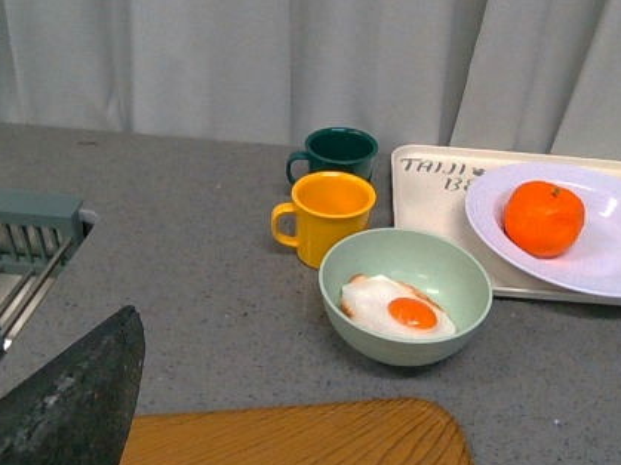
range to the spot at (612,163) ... 0.727 m
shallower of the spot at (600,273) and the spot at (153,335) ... the spot at (153,335)
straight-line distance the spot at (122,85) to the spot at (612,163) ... 0.631 m
